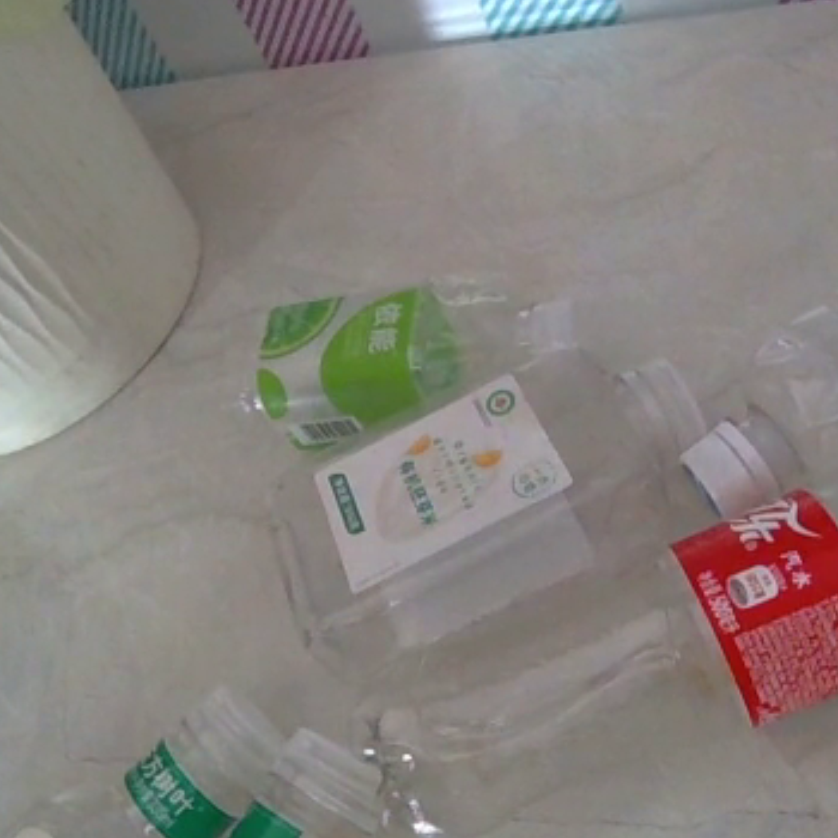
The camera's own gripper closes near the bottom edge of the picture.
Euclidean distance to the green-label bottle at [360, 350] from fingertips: 12.3 in
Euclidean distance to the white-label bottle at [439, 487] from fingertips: 10.0 in
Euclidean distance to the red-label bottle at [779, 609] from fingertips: 7.9 in
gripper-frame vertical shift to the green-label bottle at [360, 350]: down by 2.2 in
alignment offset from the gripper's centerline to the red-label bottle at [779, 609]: right by 3.8 in, then down by 3.2 in
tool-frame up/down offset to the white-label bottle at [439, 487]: down by 3.4 in
